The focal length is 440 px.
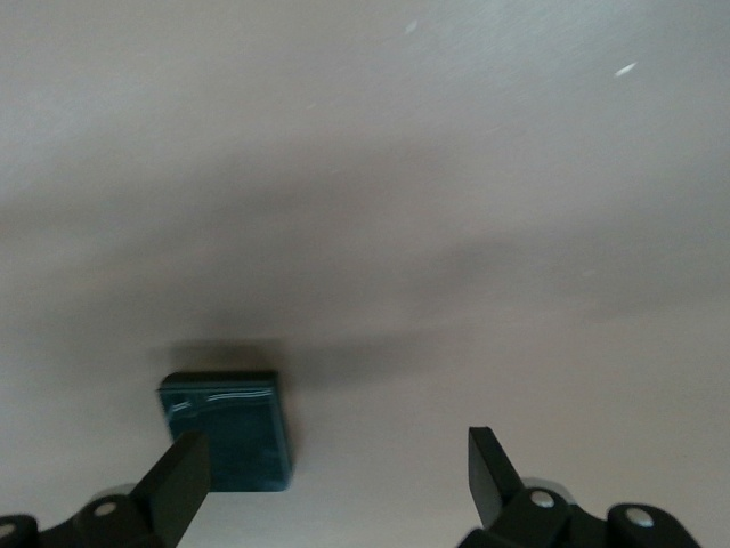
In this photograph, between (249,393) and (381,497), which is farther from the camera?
(381,497)

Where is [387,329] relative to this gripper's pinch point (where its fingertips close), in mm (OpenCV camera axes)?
(22, -29, 89)

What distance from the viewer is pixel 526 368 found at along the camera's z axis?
10.04 inches

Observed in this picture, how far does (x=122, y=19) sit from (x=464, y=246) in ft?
0.649

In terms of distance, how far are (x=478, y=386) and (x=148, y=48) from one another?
24.9 cm

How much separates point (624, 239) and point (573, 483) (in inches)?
6.45

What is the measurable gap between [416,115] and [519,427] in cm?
19.3

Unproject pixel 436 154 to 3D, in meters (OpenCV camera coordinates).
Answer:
(0.034, -0.059, 0.217)

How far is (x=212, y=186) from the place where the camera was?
23.0 cm

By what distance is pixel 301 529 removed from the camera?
0.315 metres

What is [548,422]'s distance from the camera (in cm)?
26.8

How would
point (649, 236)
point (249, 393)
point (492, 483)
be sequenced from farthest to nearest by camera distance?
1. point (249, 393)
2. point (649, 236)
3. point (492, 483)

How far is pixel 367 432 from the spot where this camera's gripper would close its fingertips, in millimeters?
123

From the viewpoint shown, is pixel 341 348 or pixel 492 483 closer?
pixel 492 483

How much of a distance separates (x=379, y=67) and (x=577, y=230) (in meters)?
0.127

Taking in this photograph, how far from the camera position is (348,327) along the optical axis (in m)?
0.254

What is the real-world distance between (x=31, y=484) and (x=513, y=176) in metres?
0.386

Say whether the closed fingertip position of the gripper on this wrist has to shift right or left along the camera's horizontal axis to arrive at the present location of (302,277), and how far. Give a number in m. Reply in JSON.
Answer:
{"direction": "left", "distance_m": 0.025}

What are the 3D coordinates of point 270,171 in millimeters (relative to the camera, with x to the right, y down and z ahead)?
(-49, -53, 225)

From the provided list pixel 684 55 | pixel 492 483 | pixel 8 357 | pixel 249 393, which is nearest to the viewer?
pixel 492 483

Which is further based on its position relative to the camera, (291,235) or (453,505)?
(453,505)

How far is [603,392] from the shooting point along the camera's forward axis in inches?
10.13

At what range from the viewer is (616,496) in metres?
0.284

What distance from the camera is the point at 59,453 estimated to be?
0.304 meters

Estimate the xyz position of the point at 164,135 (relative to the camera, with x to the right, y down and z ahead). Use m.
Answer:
(-0.103, -0.071, 0.223)

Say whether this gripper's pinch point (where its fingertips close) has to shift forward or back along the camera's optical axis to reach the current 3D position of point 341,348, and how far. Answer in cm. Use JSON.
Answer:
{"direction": "forward", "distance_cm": 9.6}

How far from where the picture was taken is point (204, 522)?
319 millimetres
